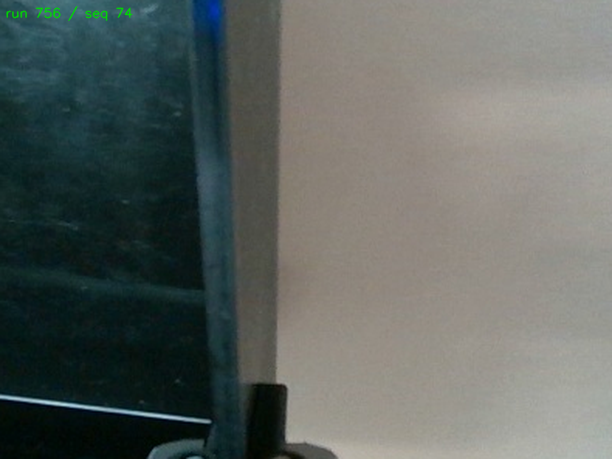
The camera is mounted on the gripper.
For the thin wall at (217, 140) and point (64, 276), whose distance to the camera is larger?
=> point (64, 276)
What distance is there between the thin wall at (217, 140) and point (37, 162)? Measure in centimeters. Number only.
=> 12.8
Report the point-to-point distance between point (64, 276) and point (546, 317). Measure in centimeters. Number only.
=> 17.9
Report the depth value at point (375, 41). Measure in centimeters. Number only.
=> 18.8
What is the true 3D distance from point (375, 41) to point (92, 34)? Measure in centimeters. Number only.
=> 8.6
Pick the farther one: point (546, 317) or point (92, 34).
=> point (546, 317)
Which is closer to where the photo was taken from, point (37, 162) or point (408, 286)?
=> point (37, 162)
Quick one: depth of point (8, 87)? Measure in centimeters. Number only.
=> 18.1
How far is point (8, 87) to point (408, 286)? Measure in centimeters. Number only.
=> 15.3
